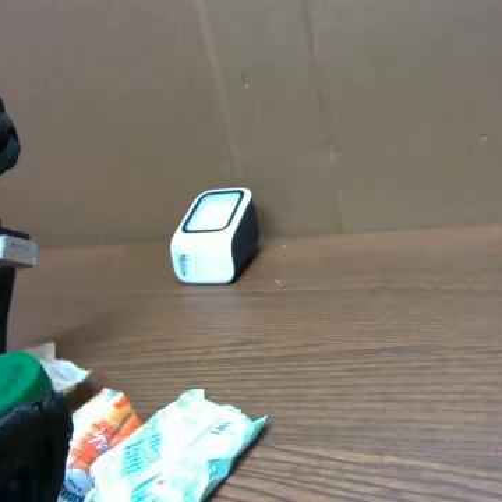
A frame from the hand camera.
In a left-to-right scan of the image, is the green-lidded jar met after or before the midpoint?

before

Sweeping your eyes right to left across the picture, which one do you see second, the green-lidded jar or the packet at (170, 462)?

the green-lidded jar

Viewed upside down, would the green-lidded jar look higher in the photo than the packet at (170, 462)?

no

